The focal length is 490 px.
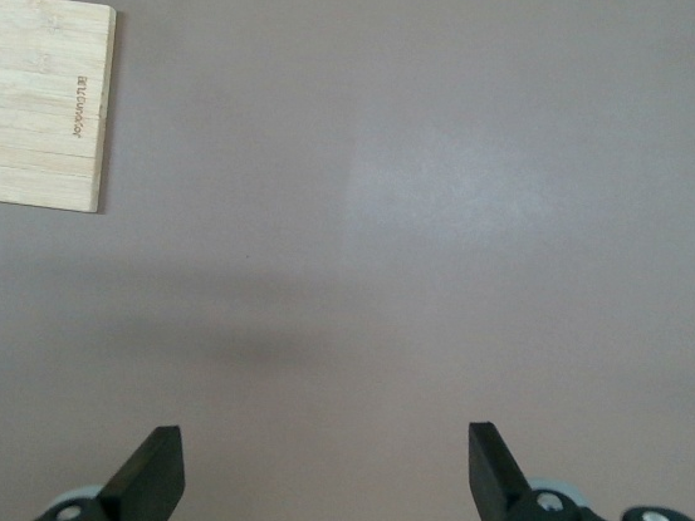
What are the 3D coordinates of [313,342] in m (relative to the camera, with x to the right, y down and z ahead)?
(-0.041, 0.099, 0.592)

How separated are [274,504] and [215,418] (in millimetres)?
130

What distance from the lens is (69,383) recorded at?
1.981 ft

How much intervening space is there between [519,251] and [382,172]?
18.9 cm

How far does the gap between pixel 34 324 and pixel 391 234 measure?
44.9cm

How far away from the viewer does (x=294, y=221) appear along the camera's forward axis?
583 millimetres

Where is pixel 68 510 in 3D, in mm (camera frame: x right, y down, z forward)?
(-61, 55, 108)

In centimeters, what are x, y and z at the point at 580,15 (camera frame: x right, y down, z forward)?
(27.3, -28.8, 55.5)

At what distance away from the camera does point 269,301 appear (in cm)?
59.0

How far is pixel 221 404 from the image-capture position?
601mm

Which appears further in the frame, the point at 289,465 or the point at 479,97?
the point at 289,465

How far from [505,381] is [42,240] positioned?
0.587 metres

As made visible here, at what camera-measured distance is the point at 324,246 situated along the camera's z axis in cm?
58.4

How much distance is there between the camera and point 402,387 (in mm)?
592

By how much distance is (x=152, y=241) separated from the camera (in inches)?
23.21

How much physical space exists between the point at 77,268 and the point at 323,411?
1.134 feet

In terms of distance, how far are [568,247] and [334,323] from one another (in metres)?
0.295

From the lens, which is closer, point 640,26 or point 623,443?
point 640,26

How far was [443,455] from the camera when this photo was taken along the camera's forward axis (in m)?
0.597

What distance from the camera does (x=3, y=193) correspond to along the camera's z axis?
1.886ft
